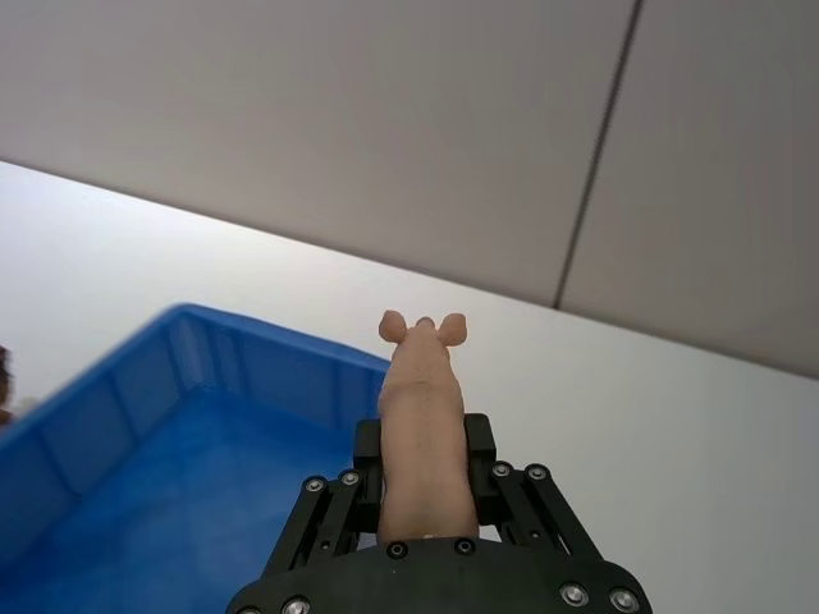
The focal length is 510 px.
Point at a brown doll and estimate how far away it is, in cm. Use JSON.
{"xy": [428, 499], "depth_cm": 14.0}
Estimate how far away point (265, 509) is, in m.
0.299
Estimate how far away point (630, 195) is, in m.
0.426
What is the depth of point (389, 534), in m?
0.138
